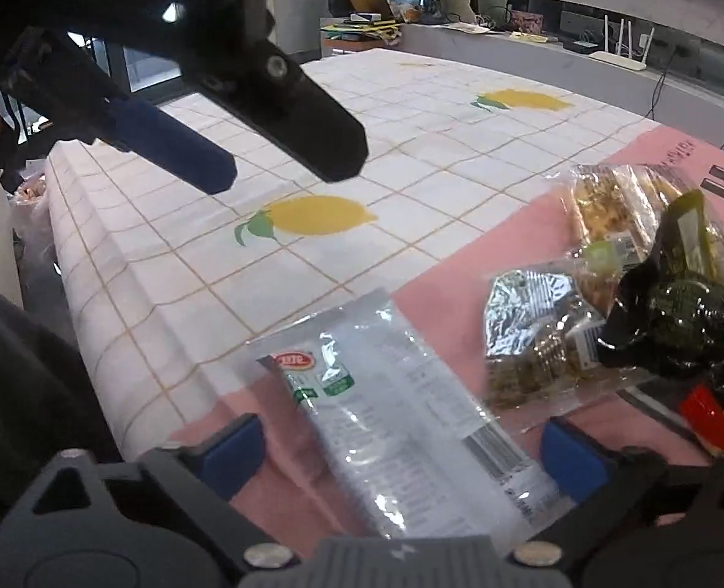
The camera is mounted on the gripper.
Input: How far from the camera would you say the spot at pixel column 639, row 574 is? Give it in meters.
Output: 0.044 meters.
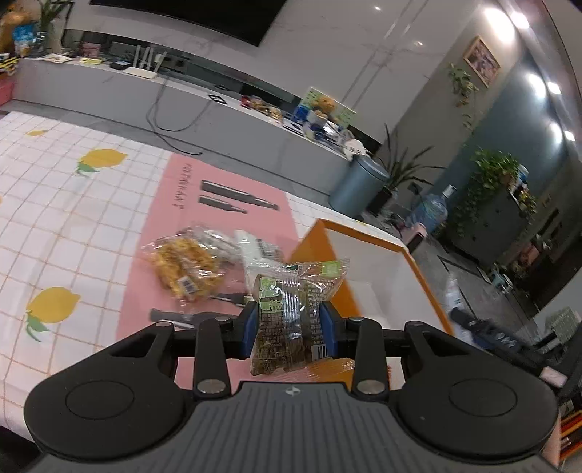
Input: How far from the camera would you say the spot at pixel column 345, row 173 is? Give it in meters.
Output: 1.773 meters.
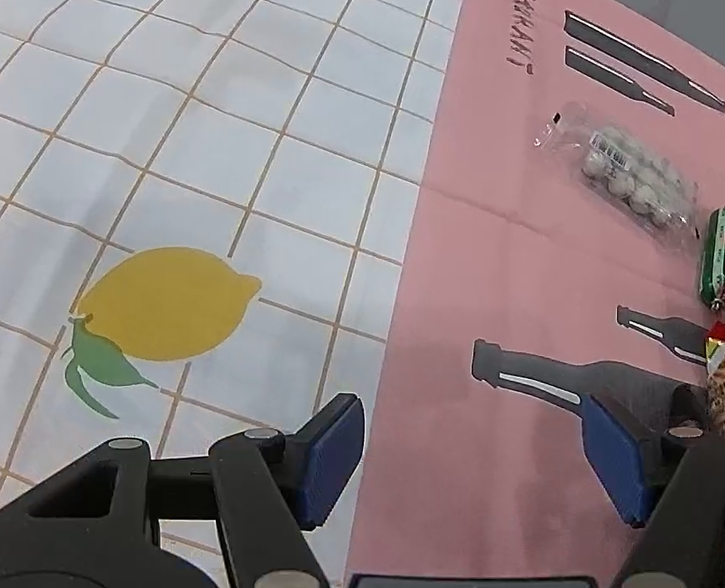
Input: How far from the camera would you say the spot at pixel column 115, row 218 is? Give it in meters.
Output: 0.235 meters.
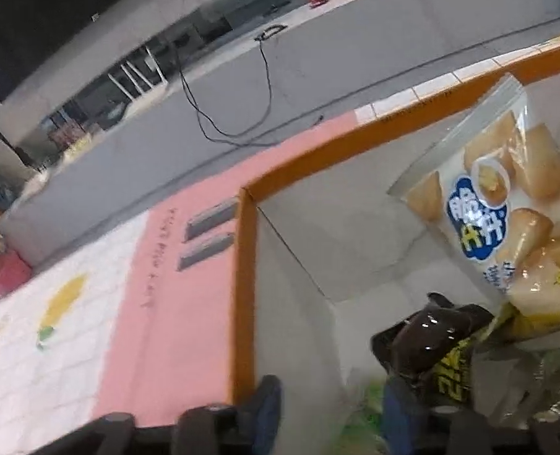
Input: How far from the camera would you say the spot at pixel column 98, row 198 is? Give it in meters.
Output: 1.802 meters.
